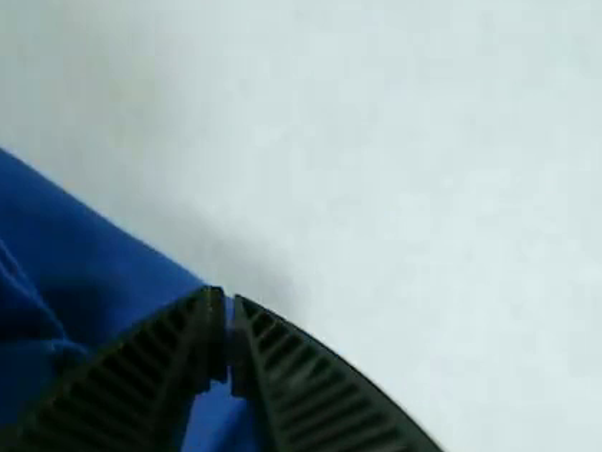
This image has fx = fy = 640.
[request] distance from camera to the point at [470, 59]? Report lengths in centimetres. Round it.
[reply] 21
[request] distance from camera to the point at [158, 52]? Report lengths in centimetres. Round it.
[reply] 19
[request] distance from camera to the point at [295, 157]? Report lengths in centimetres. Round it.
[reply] 19
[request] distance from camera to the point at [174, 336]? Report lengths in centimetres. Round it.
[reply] 12
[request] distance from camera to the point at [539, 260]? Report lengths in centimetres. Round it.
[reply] 21
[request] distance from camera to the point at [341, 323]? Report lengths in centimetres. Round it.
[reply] 19
